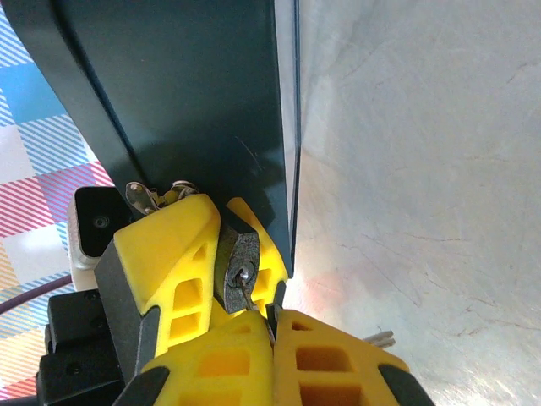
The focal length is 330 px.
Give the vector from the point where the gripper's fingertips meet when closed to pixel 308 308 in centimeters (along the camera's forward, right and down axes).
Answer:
(31.8, 5.0, 9.4)

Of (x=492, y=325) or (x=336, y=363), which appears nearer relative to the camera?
(x=336, y=363)

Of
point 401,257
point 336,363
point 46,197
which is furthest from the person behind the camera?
point 46,197

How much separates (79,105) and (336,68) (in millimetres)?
138

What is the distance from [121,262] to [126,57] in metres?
0.064

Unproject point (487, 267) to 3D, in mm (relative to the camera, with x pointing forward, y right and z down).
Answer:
(127, 85, 24)

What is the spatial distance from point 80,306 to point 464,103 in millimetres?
172

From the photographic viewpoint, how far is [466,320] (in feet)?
0.480

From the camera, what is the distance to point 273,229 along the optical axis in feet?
0.432

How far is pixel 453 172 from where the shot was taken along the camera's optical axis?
0.425 ft

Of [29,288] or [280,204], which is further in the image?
[29,288]

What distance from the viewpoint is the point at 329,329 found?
7.7 cm

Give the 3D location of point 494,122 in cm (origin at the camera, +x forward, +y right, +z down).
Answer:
(10.7, 7.4, -2.7)

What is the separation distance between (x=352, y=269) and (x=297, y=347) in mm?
188

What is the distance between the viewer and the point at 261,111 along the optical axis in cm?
10.0

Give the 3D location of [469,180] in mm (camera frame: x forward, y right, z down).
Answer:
(123, 76, -9)

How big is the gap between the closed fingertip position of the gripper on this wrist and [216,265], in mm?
29

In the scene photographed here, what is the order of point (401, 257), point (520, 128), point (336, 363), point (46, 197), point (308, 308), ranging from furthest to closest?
1. point (46, 197)
2. point (308, 308)
3. point (401, 257)
4. point (520, 128)
5. point (336, 363)

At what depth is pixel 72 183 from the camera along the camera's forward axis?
0.577 m

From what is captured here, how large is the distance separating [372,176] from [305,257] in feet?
0.620

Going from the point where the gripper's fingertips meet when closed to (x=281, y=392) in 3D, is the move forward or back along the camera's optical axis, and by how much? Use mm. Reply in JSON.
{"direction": "back", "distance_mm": 37}

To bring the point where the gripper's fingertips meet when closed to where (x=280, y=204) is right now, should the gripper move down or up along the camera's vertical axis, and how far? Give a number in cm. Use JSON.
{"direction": "up", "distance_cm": 3.5}

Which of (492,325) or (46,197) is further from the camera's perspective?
(46,197)

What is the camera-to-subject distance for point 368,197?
0.650 feet

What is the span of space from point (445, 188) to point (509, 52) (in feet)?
0.180

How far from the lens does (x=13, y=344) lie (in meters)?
0.593

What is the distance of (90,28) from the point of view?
0.299 feet
